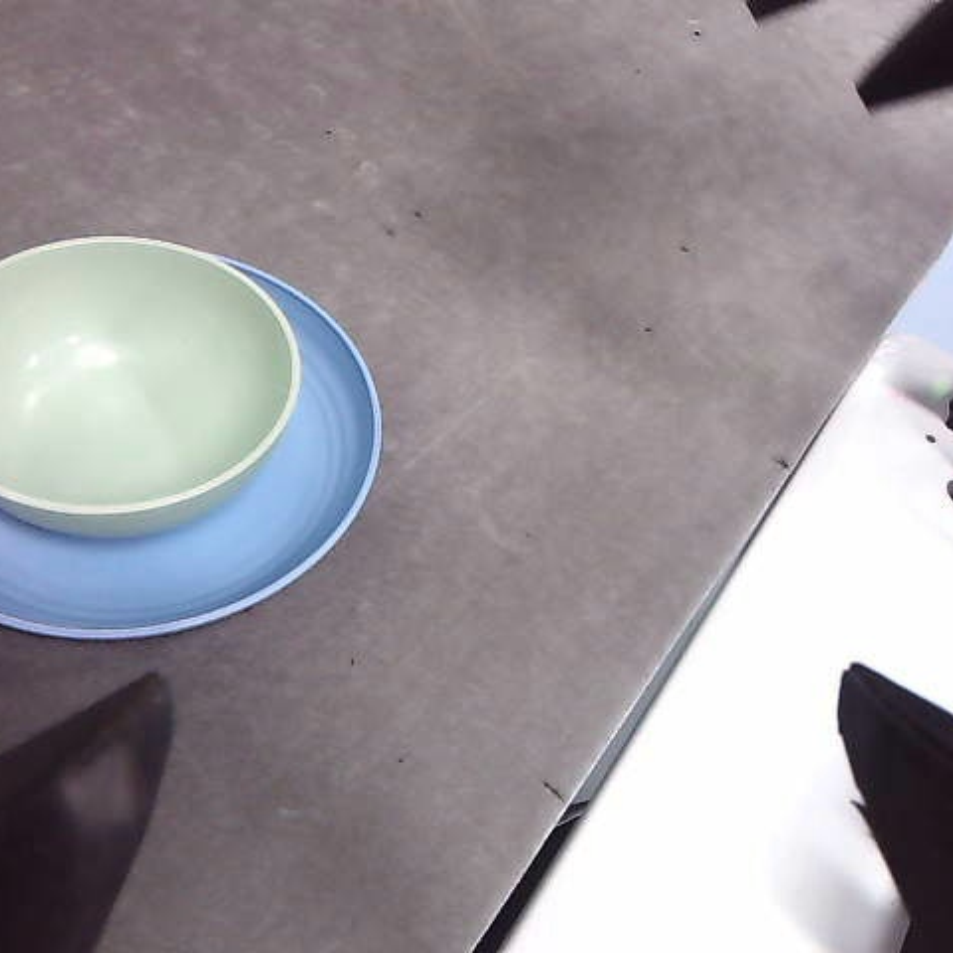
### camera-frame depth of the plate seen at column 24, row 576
about 13.8in

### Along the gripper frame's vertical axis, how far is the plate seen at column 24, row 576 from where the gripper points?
3.5in down

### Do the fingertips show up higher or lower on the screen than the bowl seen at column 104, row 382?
lower

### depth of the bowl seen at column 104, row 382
about 16.2in

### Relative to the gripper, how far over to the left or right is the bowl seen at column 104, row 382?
7.3in left

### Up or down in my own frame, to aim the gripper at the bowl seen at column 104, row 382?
down

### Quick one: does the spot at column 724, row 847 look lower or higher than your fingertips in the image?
lower

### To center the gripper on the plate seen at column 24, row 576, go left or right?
left

